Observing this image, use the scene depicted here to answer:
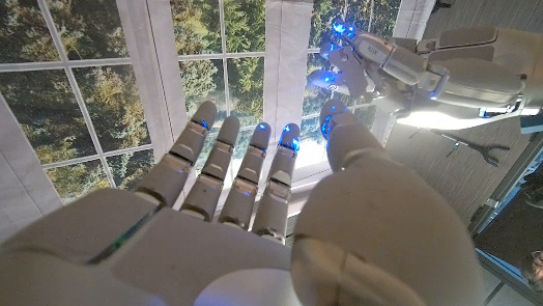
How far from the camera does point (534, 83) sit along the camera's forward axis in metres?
0.192

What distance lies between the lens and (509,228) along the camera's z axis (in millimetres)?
1521

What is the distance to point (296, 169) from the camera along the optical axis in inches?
36.26

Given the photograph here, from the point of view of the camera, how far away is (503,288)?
153.9 centimetres

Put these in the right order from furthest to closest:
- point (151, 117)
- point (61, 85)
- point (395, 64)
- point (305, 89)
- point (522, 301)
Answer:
point (522, 301) > point (305, 89) > point (151, 117) > point (61, 85) > point (395, 64)

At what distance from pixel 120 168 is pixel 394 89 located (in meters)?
0.637

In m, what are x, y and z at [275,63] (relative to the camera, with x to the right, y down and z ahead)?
(0.009, -0.236, 0.689)

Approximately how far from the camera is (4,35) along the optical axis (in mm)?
405

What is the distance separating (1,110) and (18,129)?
0.039m

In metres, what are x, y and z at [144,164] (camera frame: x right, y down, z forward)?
(-0.347, 0.030, 0.622)

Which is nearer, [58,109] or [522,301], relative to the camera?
[58,109]

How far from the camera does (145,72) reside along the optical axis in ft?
1.756

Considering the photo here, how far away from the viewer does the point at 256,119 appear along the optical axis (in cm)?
73.5

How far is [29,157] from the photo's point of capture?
1.612 feet

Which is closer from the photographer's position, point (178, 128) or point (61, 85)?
point (61, 85)

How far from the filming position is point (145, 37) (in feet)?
1.670

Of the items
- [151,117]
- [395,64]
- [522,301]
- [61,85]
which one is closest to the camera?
[395,64]

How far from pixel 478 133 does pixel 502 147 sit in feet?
0.470

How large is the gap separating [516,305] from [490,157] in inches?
35.33

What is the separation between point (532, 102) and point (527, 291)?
83.19 inches

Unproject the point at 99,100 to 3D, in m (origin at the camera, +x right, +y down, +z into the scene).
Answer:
(-0.383, -0.108, 0.514)

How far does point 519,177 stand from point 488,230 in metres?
0.411

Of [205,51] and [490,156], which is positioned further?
[490,156]
